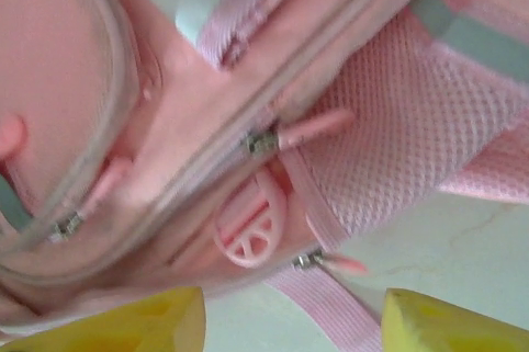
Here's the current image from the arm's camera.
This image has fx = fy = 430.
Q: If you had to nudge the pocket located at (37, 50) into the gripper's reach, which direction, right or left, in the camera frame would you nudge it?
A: right
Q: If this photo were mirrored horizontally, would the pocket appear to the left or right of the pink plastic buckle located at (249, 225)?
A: right
